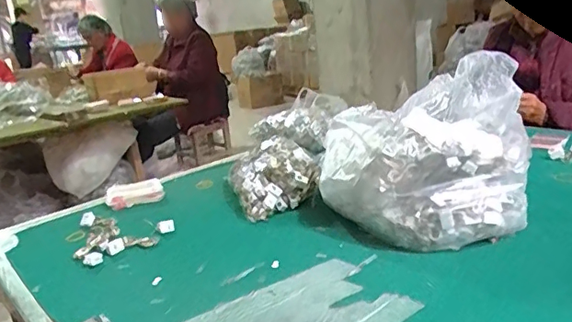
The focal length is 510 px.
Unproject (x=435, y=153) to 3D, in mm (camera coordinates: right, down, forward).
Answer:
(208, -11, 717)

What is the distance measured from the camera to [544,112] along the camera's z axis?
1.392 metres

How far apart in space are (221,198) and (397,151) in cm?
44.9

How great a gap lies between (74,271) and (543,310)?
66.2 centimetres

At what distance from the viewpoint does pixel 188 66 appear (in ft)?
9.016

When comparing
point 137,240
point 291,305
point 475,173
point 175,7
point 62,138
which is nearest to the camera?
point 291,305

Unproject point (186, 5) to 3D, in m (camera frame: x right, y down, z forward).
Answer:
(-0.522, -0.816, 2.695)

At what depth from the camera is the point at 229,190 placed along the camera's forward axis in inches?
41.95

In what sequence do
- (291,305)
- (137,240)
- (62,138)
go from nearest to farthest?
(291,305) → (137,240) → (62,138)

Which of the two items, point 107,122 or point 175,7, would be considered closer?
point 107,122

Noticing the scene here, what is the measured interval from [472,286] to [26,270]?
702mm

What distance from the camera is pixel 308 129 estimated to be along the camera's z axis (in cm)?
124.1

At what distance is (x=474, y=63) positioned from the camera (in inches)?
32.44

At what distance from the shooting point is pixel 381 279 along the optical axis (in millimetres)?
683

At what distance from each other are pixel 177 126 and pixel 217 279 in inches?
86.14

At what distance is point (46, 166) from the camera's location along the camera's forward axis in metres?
2.560

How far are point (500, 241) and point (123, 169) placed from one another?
2.290m

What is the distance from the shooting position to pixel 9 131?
2.052 m

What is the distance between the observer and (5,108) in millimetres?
2137

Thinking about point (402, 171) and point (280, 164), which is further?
point (280, 164)

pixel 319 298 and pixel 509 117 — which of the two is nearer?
pixel 319 298

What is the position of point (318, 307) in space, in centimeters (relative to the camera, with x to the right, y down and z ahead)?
(4.0, 18.1, 63.6)

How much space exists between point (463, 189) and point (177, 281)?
42.9cm
